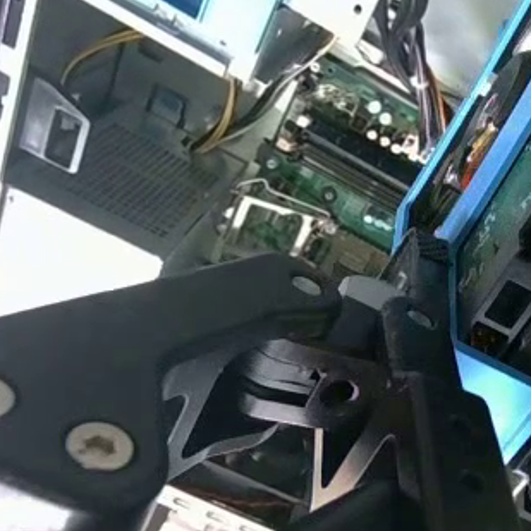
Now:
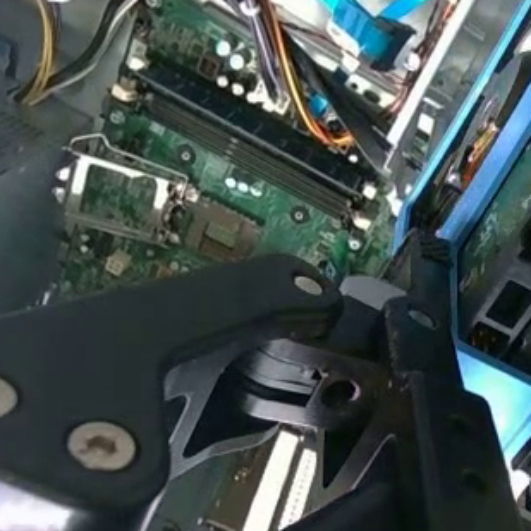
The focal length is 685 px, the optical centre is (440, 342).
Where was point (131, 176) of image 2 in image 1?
[280, 213]
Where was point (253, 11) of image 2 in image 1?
[423, 85]
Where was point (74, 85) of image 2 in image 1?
[238, 136]
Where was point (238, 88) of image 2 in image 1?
[385, 140]
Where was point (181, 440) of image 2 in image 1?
on the gripper
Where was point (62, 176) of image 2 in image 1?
[227, 214]
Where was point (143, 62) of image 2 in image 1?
[309, 120]
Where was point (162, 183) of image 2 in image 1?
[307, 218]
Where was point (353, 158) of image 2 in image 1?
hidden
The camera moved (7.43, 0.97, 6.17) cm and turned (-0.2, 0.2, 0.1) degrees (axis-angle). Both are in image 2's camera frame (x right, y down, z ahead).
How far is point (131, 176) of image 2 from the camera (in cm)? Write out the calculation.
In image 1: (280, 213)
Lens distortion: small
Without the rotation = (280, 213) rotated by (0.2, -0.2, -0.1) degrees = (277, 211)
Shift in x = 277 - 131 = 146 px
Pixels from centre = 277 - 440 = -163 px
Depth = (focal length * move right - pixels from centre * move ahead) / shift = (685 * 7.43 - (-163) * 6.17) / 146 = (5089.55 - (-1005.71)) / 146 = 6095.26 / 146 = 41.7 cm
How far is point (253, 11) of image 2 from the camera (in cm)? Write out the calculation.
In image 1: (423, 85)
Lens distortion: small
Without the rotation = (423, 85) rotated by (0.2, -0.2, -0.1) degrees = (420, 82)
Shift in x = 420 - 253 = 167 px
Pixels from centre = 420 - 440 = -20 px
Depth = (focal length * move right - pixels from centre * move ahead) / shift = (685 * 7.43 - (-20) * 6.17) / 167 = (5089.55 - (-123.4)) / 167 = 5212.95 / 167 = 31.2 cm
